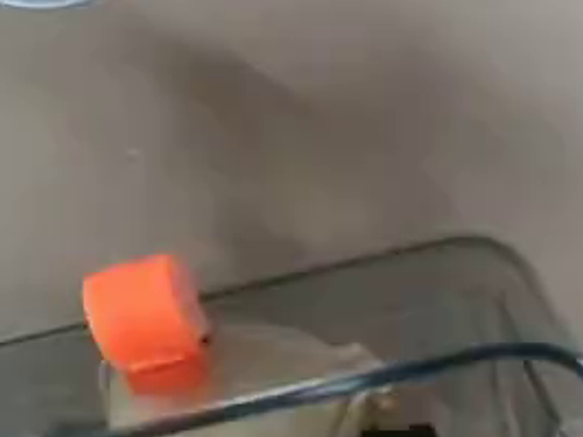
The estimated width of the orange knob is 1.7 cm.
